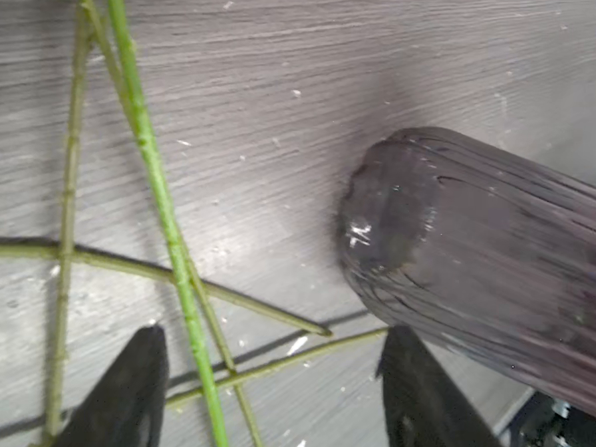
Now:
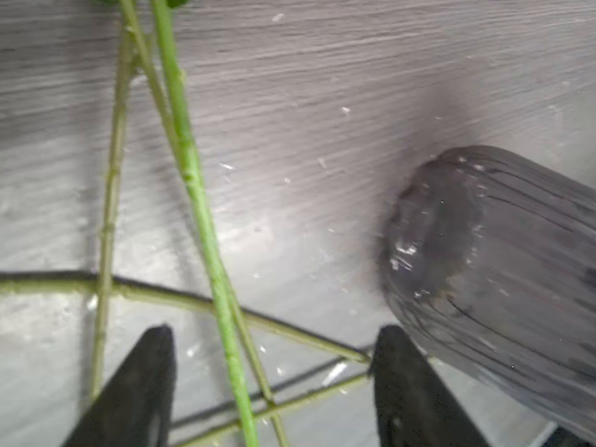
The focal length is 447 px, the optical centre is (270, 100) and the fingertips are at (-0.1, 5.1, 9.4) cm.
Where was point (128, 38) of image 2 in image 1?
[84, 17]
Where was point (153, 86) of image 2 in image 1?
[110, 65]
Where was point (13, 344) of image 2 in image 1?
out of view
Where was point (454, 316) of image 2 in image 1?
[414, 288]
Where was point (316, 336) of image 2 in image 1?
[277, 309]
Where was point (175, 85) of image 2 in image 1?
[128, 57]
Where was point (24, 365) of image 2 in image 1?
out of view
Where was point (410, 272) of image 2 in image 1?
[367, 247]
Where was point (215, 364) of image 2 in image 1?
[177, 334]
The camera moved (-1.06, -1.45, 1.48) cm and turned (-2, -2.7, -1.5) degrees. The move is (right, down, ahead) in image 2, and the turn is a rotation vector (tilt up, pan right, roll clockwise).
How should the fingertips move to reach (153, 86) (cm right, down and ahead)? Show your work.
Same point in image 1: (110, 65)
Lens distortion: small
Corrected for the turn = (110, 65) rotated by (2, 2.7, 1.5) degrees = (134, 46)
Disparity in y = 46 - 86 = -40 px
Pixels from centre = 46 - 100 = -54 px
Depth = (focal length * move down - pixels from centre * move ahead) / disparity = (447 * (-1.45) - (-54) * 1.48) / (-40) = (-648.15 - (-79.92)) / (-40) = -568.23 / (-40) = 14.2 cm
Right of the camera = (x - centre x) * depth / focal length = (153 - 270) * 14.2 / 447 = -3.7 cm
Down from the camera = (y - centre y) * depth / focal length = (86 - 100) * 14.2 / 447 = -0.4 cm
From the fingertips = (right, down, depth) - fingertips = (-3.7, -0.4, 14.2) - (-0.1, 5.1, 9.4) = (-3.6, -5.5, 4.8) cm
If I closed now, would that point be between the fingertips? no
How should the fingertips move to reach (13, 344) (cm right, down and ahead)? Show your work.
Same point in image 1: out of view, so can't triangulate
Estimated depth: about 13.8 cm
Right of the camera: about -8.0 cm
Down from the camera: about 7.1 cm
From the fingertips = (right, down, depth) - fingertips = (-8.0, 7.1, 13.8) - (-0.1, 5.1, 9.4) = (-7.9, 2.0, 4.4) cm
If I closed now, would that point be between the fingertips? no
